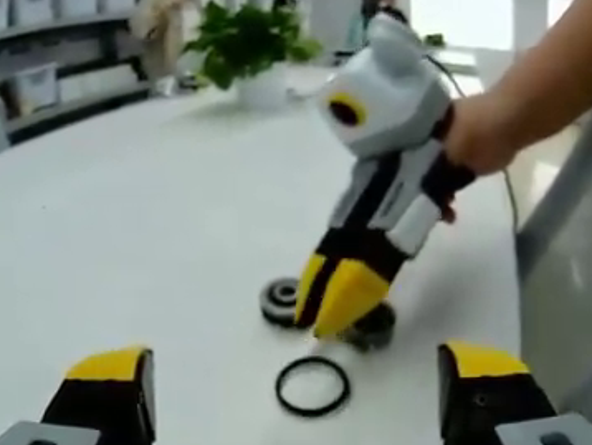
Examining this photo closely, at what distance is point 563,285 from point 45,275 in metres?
0.51

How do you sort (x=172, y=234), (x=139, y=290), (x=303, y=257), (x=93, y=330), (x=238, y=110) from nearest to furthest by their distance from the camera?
(x=93, y=330) < (x=139, y=290) < (x=303, y=257) < (x=172, y=234) < (x=238, y=110)

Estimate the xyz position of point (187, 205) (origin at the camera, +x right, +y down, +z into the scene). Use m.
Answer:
(-0.135, -0.019, 0.424)

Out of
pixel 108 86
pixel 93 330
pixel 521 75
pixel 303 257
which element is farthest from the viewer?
pixel 108 86

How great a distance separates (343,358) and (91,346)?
0.608 feet

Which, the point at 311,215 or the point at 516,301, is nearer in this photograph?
the point at 516,301

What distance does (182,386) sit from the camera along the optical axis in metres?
0.20

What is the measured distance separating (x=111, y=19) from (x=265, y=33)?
5.774ft

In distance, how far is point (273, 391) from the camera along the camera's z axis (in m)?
0.20

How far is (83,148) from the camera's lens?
69.5 cm

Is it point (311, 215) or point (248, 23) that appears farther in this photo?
point (248, 23)

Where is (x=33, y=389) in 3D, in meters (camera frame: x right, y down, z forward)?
(-0.185, 0.126, 0.179)

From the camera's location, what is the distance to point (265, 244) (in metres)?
0.35

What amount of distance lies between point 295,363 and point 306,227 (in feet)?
0.58

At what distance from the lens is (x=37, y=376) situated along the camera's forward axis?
0.622 ft

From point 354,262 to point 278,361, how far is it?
0.292 feet

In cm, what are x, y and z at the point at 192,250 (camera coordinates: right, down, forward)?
(-10.3, 2.9, 34.0)

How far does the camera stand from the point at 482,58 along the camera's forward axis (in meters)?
4.13

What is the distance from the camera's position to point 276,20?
2.583 feet

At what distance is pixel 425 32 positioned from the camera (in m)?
4.34

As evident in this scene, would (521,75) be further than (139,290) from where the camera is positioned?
No

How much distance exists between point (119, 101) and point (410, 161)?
2.83 metres

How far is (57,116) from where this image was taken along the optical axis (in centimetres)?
201.8
